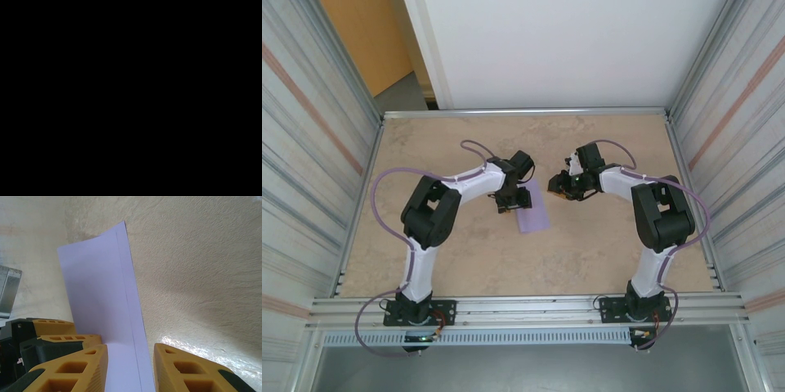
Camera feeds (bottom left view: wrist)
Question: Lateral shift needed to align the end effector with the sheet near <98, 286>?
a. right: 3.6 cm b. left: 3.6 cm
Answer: b

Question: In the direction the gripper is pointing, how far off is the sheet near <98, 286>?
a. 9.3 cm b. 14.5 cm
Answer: a

